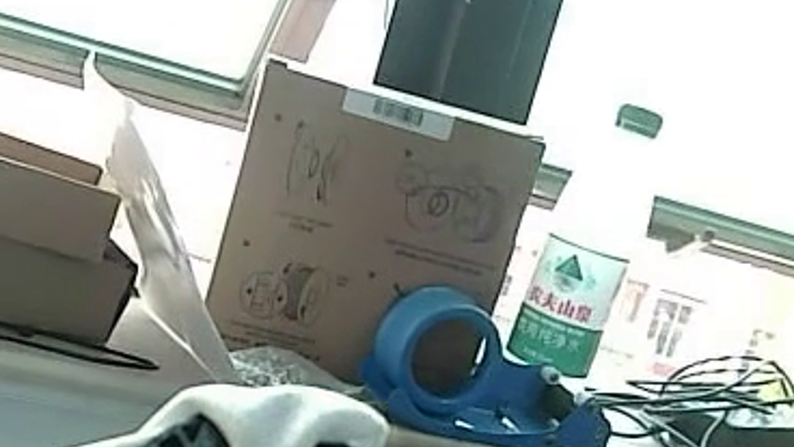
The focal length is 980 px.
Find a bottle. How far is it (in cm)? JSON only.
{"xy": [572, 305], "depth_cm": 64.2}
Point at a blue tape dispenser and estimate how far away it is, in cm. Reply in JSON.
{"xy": [475, 378], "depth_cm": 61.0}
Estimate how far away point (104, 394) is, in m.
0.537
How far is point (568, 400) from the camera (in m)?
0.603
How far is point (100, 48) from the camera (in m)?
1.009
